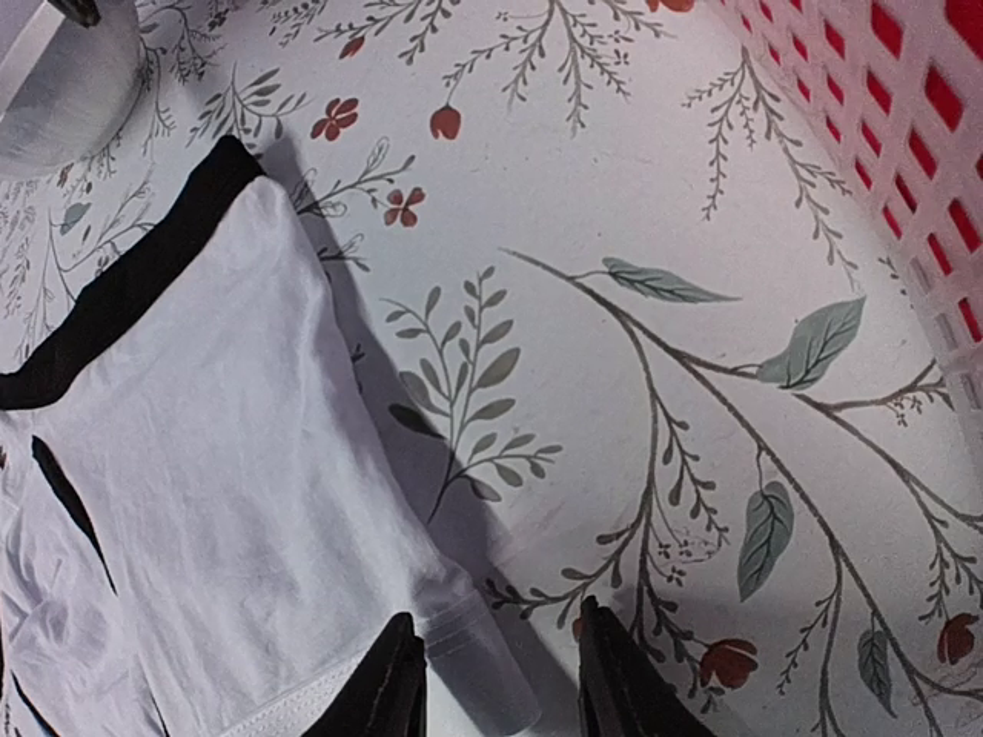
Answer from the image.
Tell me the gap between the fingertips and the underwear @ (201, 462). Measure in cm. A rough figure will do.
10 centimetres

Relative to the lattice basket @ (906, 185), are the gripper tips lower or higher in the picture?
lower

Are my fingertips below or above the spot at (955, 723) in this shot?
above

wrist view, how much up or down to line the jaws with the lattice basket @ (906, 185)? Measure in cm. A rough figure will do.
9 centimetres up

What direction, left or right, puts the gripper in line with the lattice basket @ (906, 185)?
right

